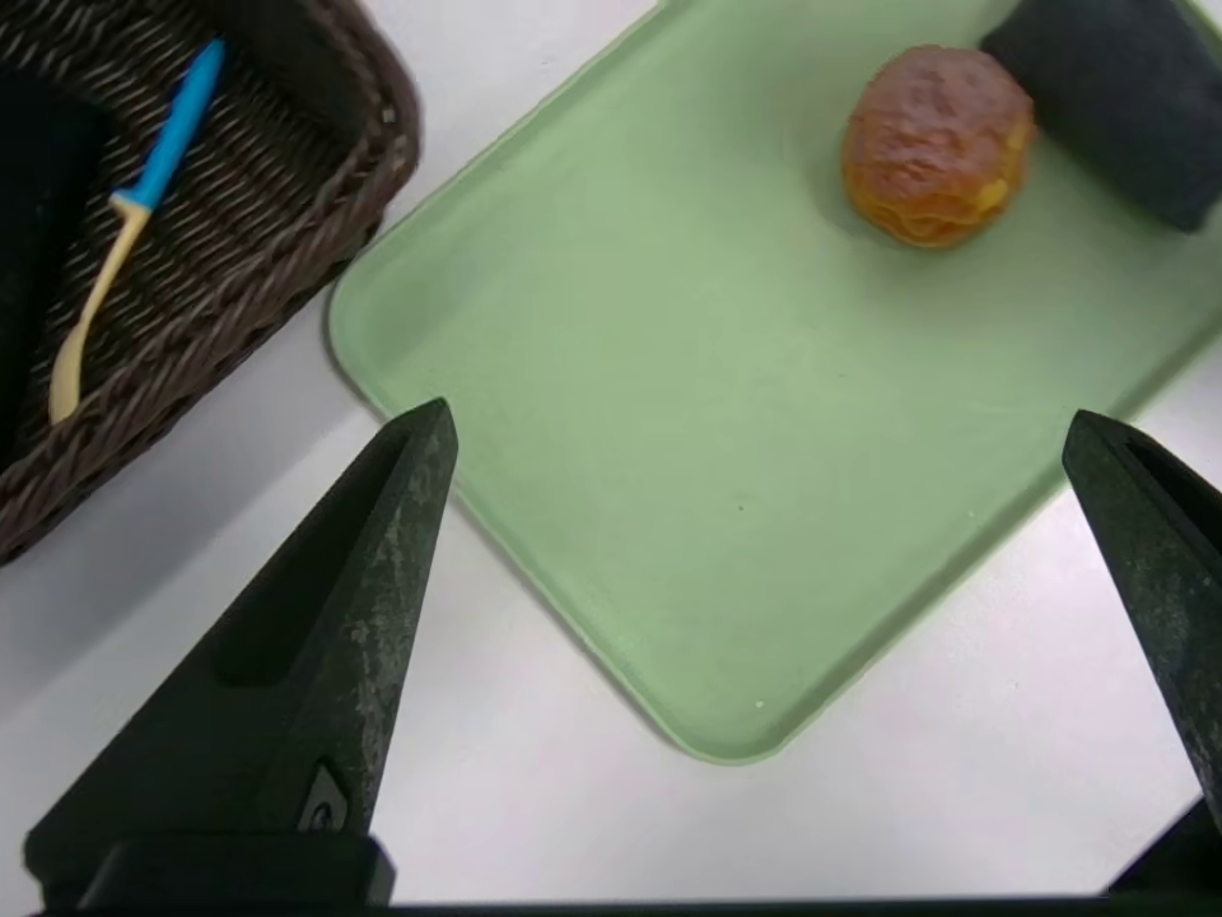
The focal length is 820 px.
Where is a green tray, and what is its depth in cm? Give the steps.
Pixel: (766, 396)
Opposite edges: (606, 53), (1032, 509)
Apparent size = sqrt((1032 - 606)**2 + (509 - 53)**2) = 624 px
True size ~ 27.3 cm
Depth = focal length * true size / apparent size = 820 * 27.3 / 624 = 35.9 cm
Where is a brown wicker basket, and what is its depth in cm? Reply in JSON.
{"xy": [302, 157], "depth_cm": 34.5}
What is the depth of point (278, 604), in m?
0.085
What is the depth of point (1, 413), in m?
0.306
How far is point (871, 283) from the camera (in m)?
0.359
